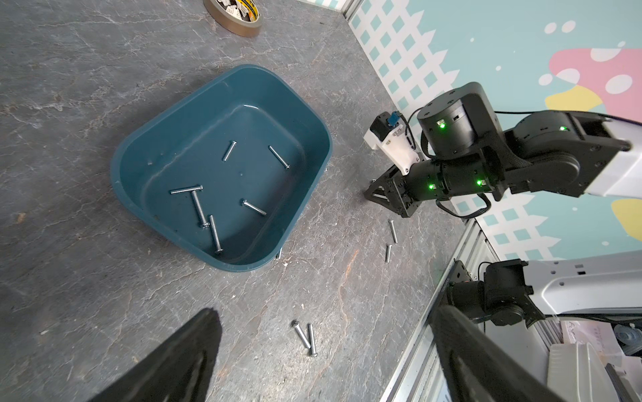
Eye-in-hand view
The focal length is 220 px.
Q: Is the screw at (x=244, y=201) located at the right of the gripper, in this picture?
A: No.
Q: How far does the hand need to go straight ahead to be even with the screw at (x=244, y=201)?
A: 7.6 in.
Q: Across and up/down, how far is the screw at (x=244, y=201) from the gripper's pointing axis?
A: Left by 4.0 in and down by 2.0 in.
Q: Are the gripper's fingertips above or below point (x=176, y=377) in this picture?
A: Above.
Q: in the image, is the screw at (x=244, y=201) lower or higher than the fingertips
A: Higher.
